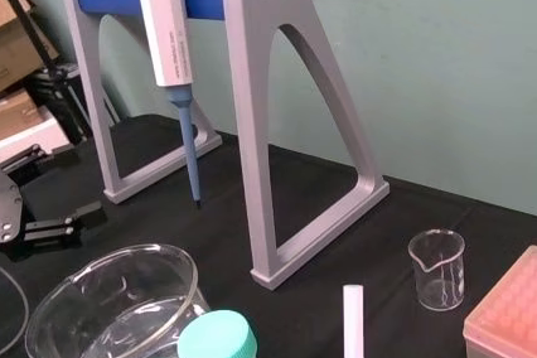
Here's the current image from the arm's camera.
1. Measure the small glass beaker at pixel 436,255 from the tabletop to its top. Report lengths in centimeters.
I'd say 4.8 centimeters.
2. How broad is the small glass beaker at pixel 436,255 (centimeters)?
Around 3.4 centimeters, I'd say.
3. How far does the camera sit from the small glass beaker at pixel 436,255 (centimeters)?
The depth is 36.9 centimeters.
